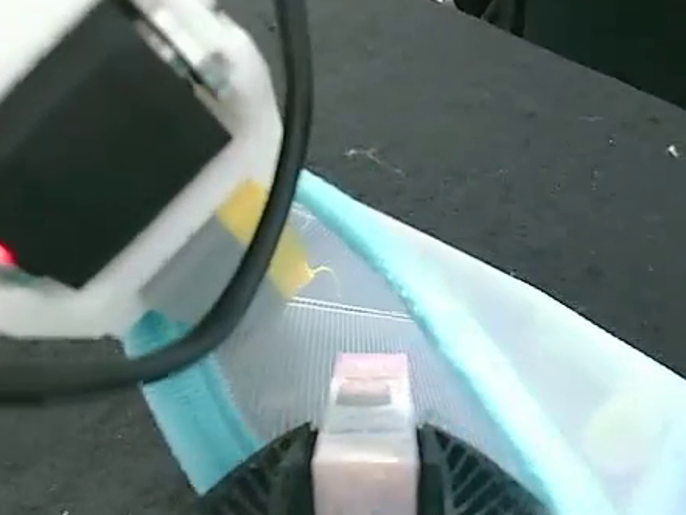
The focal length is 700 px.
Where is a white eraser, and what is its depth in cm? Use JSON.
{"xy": [366, 461], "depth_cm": 12.1}
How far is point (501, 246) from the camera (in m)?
0.329
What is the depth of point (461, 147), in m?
0.378
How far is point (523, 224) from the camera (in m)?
0.340
